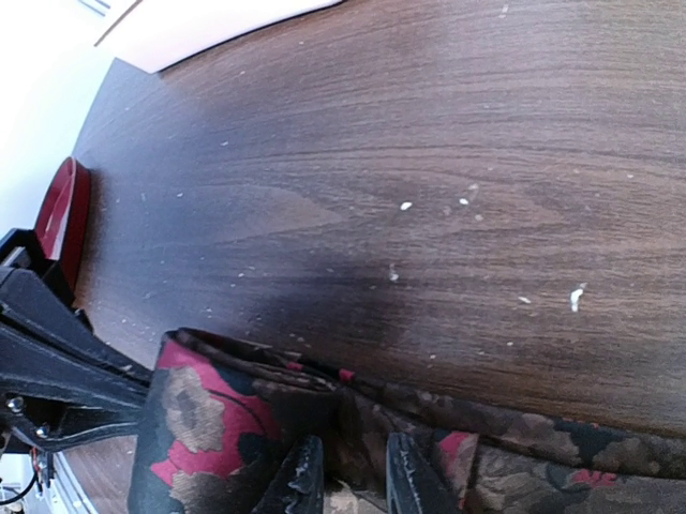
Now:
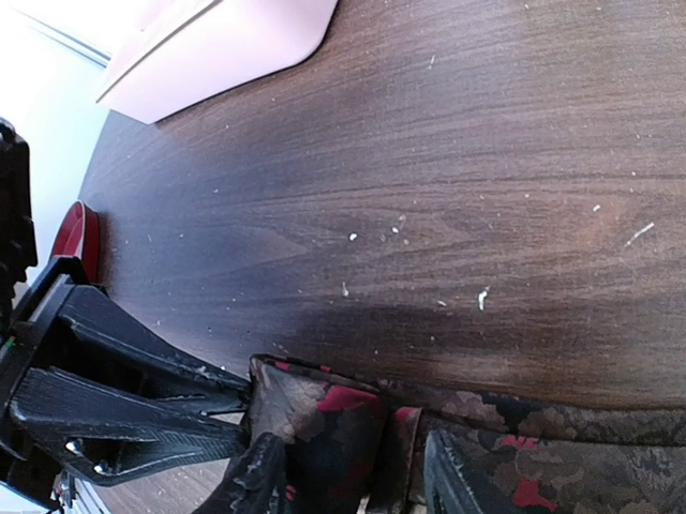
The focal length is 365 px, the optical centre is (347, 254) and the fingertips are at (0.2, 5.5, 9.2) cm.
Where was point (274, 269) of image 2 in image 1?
[297, 240]
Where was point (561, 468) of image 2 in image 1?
[638, 510]
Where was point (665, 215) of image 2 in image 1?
out of view
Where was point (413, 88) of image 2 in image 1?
[482, 36]
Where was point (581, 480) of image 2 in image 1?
out of view
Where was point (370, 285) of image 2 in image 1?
[428, 269]
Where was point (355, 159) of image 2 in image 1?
[408, 111]
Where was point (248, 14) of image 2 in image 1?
out of view
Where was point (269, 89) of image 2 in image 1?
[297, 32]
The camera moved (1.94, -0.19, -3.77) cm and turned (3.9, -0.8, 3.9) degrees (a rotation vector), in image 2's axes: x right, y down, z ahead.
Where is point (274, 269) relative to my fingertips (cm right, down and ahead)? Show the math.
In image 1: (297, 240)
Lens distortion: small
Without the rotation = (297, 240) rotated by (-3.9, 0.8, -3.9) degrees = (302, 268)
Parallax in x = 302 - 274 = 28 px
Pixels from centre = 302 - 347 = -45 px
Depth = (focal length * move right - pixels from centre * move ahead) / parallax = (365 * 1.94 - (-45) * (-3.77)) / 28 = (708.1 - 169.65) / 28 = 538.45 / 28 = 19.2 cm
Right of the camera = (x - centre x) * depth / focal length = (274 - 347) * 19.2 / 365 = -3.8 cm
Down from the camera = (y - centre y) * depth / focal length = (269 - 254) * 19.2 / 365 = 0.8 cm
From the fingertips = (right, down, depth) - fingertips = (-3.8, 0.8, 19.2) - (0.2, 5.5, 9.2) = (-4.0, -4.7, 10.0) cm
Between the fingers? no
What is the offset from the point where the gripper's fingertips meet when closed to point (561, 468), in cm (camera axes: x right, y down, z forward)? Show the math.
In image 1: (638, 510)
Lens distortion: too large to triangulate
Depth ~ 9.3 cm
Right of the camera ~ 7.1 cm
Down from the camera ~ 7.1 cm
From the fingertips = (right, down, depth) - fingertips = (7.1, 7.1, 9.3) - (0.2, 5.5, 9.2) = (6.9, 1.6, 0.1) cm
Between the fingers? no
